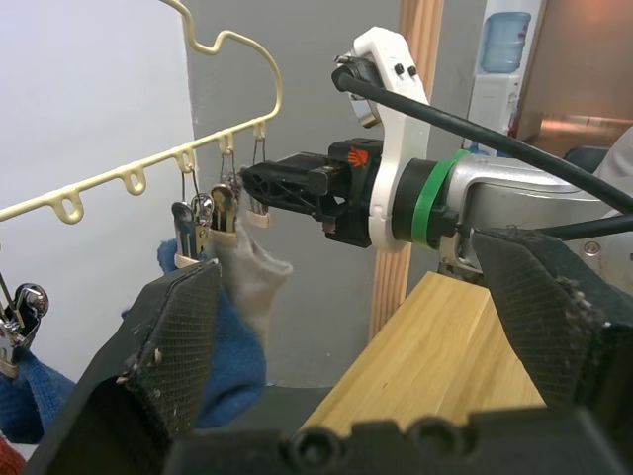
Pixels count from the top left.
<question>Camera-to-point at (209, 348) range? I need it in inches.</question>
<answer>4</answer>
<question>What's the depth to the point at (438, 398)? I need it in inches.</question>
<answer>16</answer>
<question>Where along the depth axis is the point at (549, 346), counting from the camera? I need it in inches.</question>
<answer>3</answer>
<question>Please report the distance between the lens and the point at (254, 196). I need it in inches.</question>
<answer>9</answer>
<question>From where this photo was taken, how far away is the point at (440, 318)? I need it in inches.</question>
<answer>21</answer>
